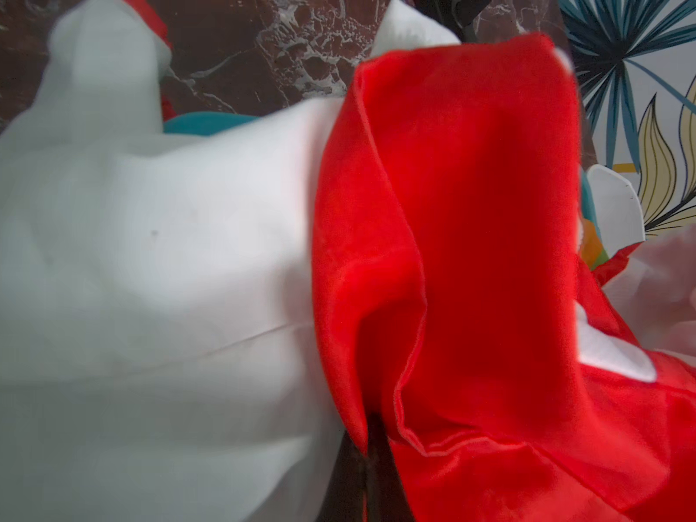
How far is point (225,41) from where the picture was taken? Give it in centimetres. Approximately 23.7 centimetres.
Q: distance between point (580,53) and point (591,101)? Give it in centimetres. Around 8.9 centimetres, point to point.
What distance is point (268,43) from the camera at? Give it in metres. Estimated at 0.253 metres.
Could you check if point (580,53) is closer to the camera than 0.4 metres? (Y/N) N
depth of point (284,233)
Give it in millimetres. About 68 millimetres.
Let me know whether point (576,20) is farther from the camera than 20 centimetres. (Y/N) Y
